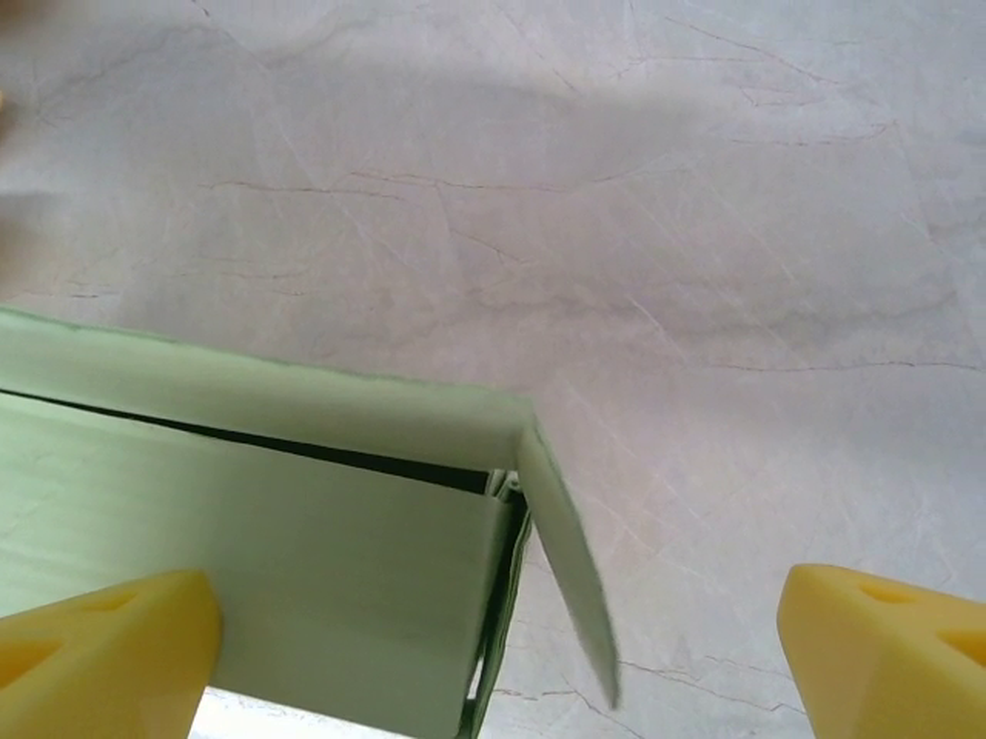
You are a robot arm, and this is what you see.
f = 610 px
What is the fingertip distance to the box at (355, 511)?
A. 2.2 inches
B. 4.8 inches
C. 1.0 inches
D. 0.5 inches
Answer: C
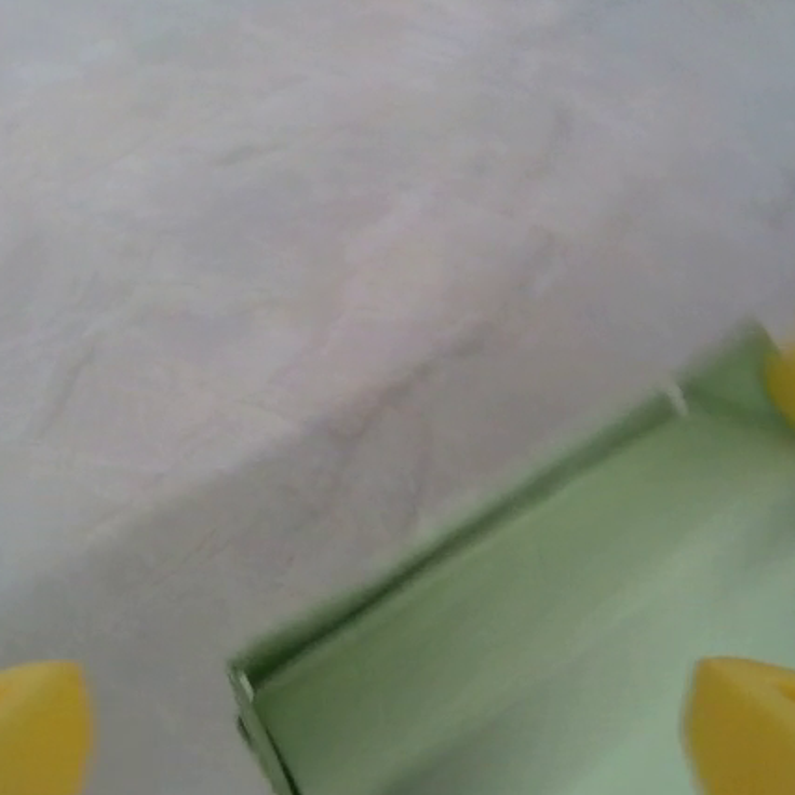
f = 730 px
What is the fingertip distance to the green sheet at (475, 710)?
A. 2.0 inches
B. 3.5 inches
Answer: A
